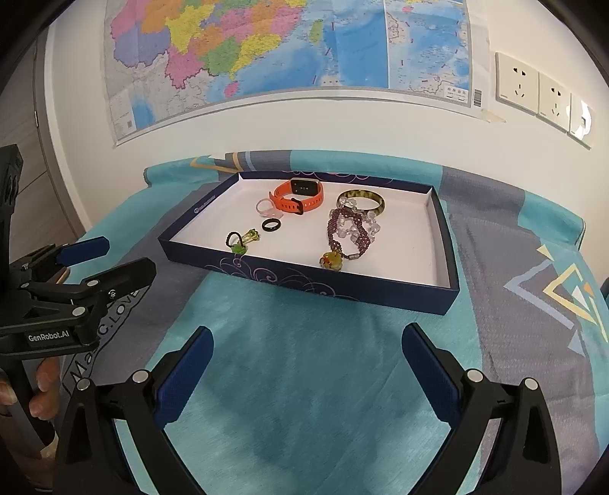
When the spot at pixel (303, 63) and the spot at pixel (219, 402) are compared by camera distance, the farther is the spot at pixel (303, 63).
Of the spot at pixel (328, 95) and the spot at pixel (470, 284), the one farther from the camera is the spot at pixel (328, 95).
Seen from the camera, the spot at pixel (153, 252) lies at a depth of 0.258 m.
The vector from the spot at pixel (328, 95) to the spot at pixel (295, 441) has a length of 0.419 m.
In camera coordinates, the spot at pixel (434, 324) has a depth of 0.158 m.
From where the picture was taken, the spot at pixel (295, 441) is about 0.108 m away.
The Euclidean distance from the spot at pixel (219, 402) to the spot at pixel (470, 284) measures 0.232 m.
